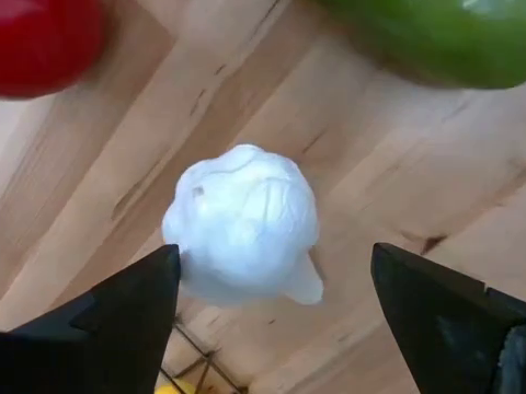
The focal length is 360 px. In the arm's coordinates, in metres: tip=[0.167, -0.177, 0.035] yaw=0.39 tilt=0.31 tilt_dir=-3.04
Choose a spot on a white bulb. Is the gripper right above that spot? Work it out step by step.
White bulb: at (242, 223)
Spot straight below the gripper: (281, 259)
Error right in the picture ~ -0.012 m
Error up in the picture ~ 0.011 m
Picture right, in the arm's axes = (cos(yaw), sin(yaw)) = (cos(0.39), sin(0.39)) = (0.925, 0.380)
Picture up, in the arm's axes = (-sin(yaw), cos(yaw)) = (-0.380, 0.925)
Move = error right * picture right + error up * picture up = -0.012 * (0.925, 0.380) + 0.011 * (-0.380, 0.925) = (-0.015, 0.006) m
Goal = tip + move = (0.167, -0.177) + (-0.015, 0.006) = (0.152, -0.171) m
Distance to move = sqrt((-0.015)**2 + 0.006**2) = 0.016 m
Lined up (within 0.02 m)? 0.016 < 0.02, so yes
